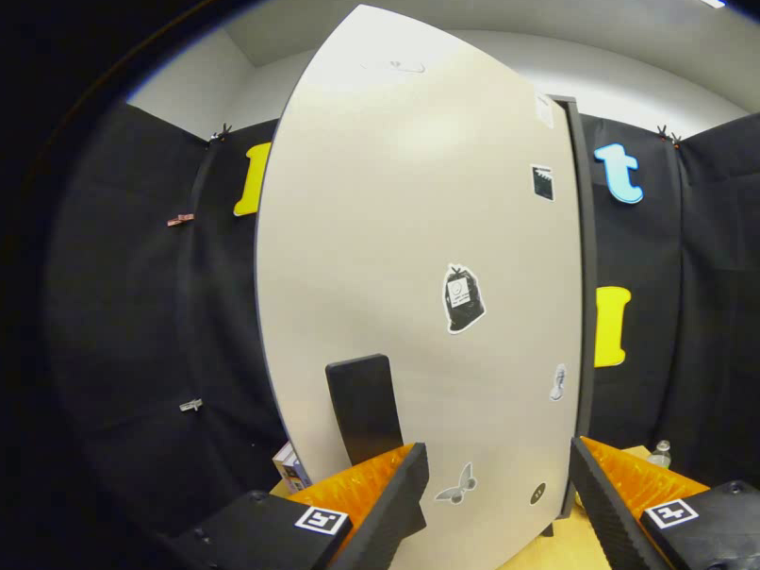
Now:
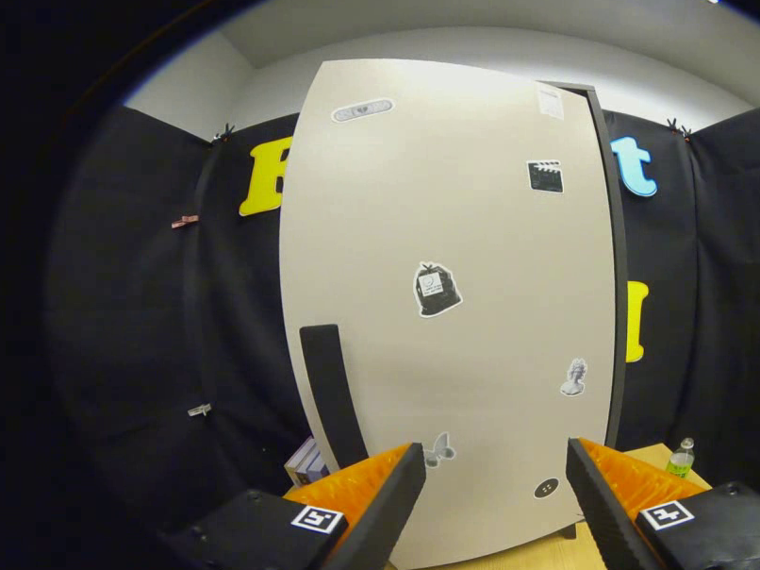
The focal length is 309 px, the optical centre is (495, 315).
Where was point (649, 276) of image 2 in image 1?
[630, 281]
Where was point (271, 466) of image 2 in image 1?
[260, 462]
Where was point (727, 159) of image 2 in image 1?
[715, 167]
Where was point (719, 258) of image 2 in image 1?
[703, 265]
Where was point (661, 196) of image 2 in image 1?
[646, 203]
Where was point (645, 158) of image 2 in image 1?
[632, 165]
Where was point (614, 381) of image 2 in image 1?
[581, 386]
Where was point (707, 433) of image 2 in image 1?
[688, 438]
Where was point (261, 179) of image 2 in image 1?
[256, 180]
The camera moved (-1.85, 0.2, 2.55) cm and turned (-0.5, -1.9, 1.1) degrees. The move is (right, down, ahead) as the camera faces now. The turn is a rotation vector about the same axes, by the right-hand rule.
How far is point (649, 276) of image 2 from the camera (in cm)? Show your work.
In image 1: (630, 281)
Lens distortion: too large to triangulate
Estimated depth ≈ 95.2 cm
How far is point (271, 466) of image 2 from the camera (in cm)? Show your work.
In image 1: (260, 462)
Lens distortion: too large to triangulate
Estimated depth ≈ 68.6 cm
